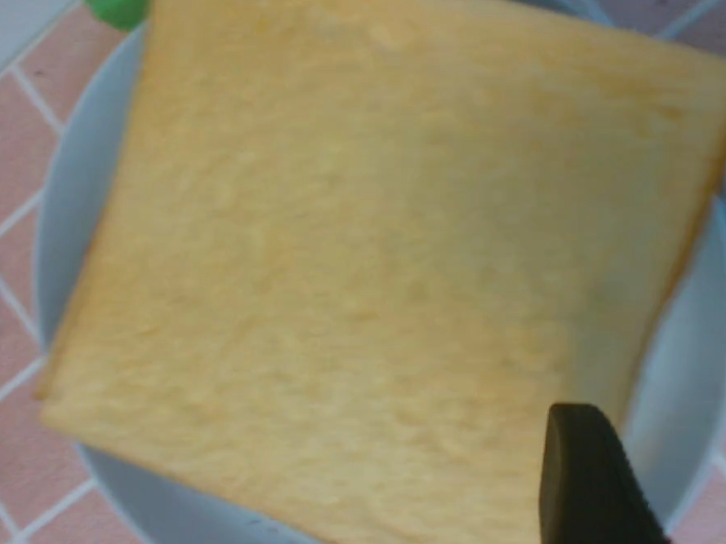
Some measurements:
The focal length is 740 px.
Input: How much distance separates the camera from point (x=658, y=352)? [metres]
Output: approximately 0.191 m
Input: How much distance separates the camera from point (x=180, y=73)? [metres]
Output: approximately 0.156 m
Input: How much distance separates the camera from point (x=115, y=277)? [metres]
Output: approximately 0.157 m
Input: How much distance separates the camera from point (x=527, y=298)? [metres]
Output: approximately 0.138 m
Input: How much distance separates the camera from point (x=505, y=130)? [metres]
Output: approximately 0.139 m
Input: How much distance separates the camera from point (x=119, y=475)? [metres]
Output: approximately 0.226 m
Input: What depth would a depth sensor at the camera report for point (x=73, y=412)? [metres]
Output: approximately 0.160 m
